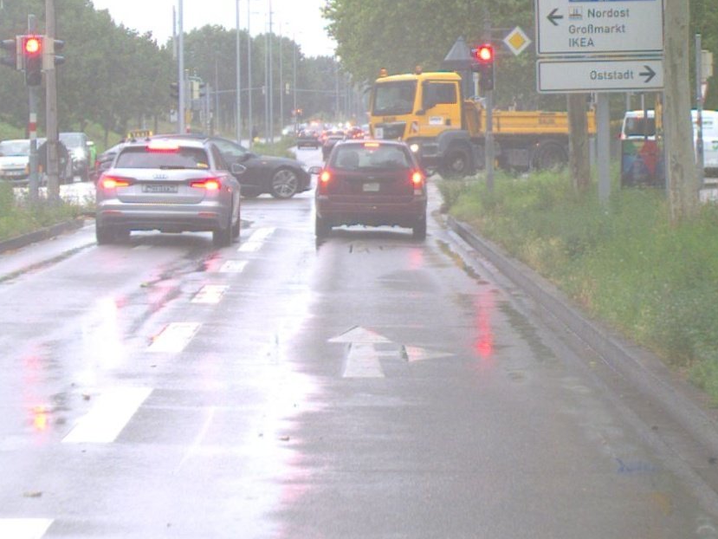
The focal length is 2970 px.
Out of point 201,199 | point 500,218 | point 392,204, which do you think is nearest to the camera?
point 201,199

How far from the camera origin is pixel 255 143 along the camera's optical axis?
4470 cm

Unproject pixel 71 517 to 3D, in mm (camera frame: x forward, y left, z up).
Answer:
(11970, 1157, -989)

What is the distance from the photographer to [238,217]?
40.1 metres

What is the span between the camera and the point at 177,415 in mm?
16055

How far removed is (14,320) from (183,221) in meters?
16.0

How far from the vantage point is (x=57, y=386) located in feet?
59.2

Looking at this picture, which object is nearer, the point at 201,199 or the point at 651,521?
the point at 201,199

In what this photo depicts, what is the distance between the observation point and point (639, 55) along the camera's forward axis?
44.5m

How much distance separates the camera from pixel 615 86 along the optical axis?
4451 cm

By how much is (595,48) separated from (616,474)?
20.9 feet

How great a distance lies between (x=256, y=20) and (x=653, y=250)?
20.9 meters

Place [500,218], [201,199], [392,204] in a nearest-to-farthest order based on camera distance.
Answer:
1. [201,199]
2. [392,204]
3. [500,218]

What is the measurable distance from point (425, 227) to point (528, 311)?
413 inches

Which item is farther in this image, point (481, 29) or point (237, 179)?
point (481, 29)

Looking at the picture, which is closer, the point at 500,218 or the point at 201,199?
the point at 201,199

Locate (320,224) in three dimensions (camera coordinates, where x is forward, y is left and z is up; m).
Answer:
(44.87, 0.59, 0.69)

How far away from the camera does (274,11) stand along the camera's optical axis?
4471 centimetres

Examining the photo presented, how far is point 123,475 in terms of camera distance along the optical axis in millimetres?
13218

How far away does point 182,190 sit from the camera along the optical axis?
40.0m

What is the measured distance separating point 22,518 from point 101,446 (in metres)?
2.91

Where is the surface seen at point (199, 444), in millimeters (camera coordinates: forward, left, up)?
(14978, 801, -873)

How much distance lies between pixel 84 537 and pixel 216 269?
28892 millimetres
